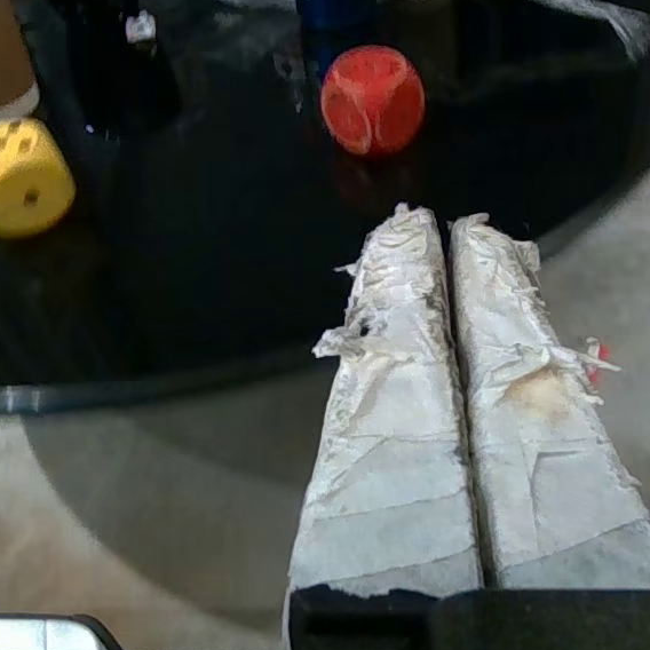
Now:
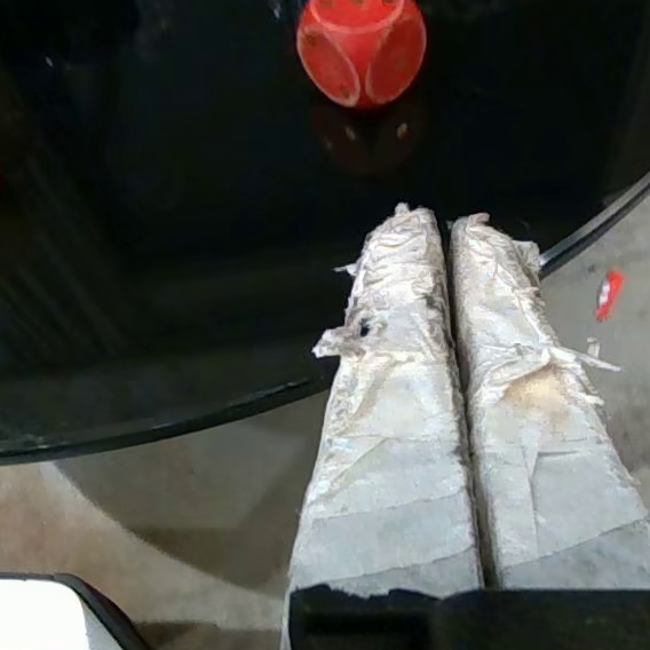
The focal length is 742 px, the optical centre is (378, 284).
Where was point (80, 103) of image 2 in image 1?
[142, 152]
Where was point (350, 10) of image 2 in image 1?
[364, 71]
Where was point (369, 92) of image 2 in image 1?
[378, 139]
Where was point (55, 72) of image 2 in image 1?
[122, 131]
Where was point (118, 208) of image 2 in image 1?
[173, 227]
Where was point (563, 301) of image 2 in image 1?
hidden
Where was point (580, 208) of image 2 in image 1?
[550, 226]
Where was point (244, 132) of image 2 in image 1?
[276, 173]
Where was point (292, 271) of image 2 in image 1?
[315, 271]
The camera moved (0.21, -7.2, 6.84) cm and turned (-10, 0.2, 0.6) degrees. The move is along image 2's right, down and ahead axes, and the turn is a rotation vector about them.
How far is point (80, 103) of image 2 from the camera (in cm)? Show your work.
In image 1: (142, 152)
Lens distortion: small
Without the rotation = (142, 152) rotated by (10, -0.2, -0.6) degrees = (126, 15)
Parallax in y = 15 - 103 = -88 px
Pixels from centre = 15 - 284 = -269 px
Depth = (focal length * move down - pixels from centre * move ahead) / parallax = (742 * (-7.2) - (-269) * 6.84) / (-88) = (-5342.4 - (-1839.96)) / (-88) = -3502.44 / (-88) = 39.8 cm
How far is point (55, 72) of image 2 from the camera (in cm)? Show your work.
In image 1: (122, 131)
Lens distortion: small
Without the rotation = (122, 131) rotated by (10, -0.2, -0.6) degrees = (103, -8)
Parallax in y = -8 - 72 = -80 px
Pixels from centre = -8 - 284 = -292 px
Depth = (focal length * move down - pixels from centre * move ahead) / parallax = (742 * (-7.2) - (-292) * 6.84) / (-80) = (-5342.4 - (-1997.28)) / (-80) = -3345.12 / (-80) = 41.8 cm
